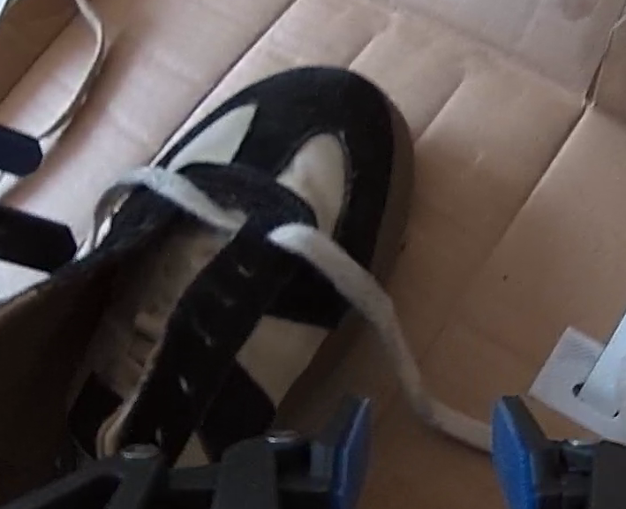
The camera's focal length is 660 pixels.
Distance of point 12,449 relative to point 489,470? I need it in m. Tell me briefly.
Roughly 0.163 meters in a straight line.
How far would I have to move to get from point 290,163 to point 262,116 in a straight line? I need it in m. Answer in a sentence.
It's about 0.026 meters.
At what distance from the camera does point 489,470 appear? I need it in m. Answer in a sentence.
Its depth is about 0.214 meters.
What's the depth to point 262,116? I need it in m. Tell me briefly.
Estimated at 0.231 meters.
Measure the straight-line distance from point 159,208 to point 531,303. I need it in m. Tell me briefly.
~0.136 meters
